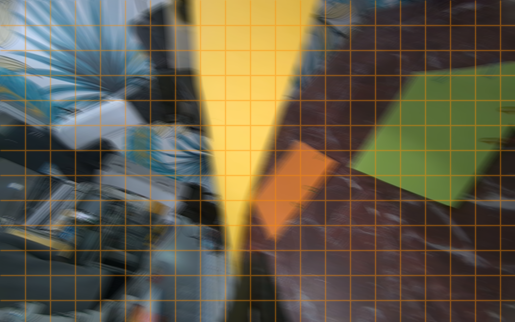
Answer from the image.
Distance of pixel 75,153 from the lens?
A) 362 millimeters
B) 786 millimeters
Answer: A
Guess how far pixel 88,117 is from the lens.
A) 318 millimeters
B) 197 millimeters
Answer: A
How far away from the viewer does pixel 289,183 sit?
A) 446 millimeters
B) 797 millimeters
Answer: A
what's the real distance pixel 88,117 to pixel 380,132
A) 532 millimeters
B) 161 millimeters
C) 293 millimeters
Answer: A
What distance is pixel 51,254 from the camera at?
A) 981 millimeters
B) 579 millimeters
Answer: A
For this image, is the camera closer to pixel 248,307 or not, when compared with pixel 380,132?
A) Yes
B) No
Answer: A
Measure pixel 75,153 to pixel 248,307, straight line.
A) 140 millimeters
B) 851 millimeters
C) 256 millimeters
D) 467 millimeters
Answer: D
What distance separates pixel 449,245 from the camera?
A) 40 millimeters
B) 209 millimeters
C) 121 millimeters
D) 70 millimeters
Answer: B
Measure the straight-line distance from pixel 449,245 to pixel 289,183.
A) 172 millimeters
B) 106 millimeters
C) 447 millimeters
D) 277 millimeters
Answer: D
